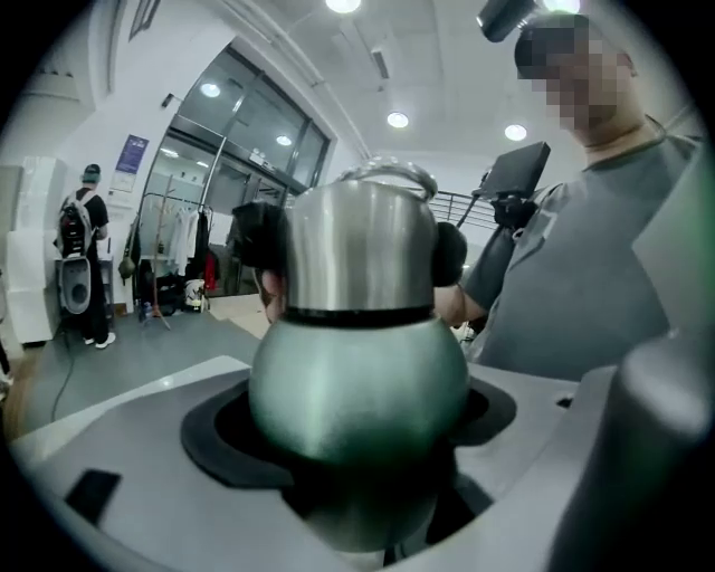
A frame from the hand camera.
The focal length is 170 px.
Estimate, in the real 3D scene, the distance from the spot at (231, 344) to the spot at (242, 298). Just about 167 cm.
For this image, is the spot at (242, 298) less than 400 cm away from the camera? Write 1 for yes and 0 for no. 1
From where this photo was taken, how far away is the spot at (491, 156)? It's roughly 337 cm from the lens.
What is the true 3D distance from the spot at (245, 299) to the spot at (240, 299)? roughly 9 cm
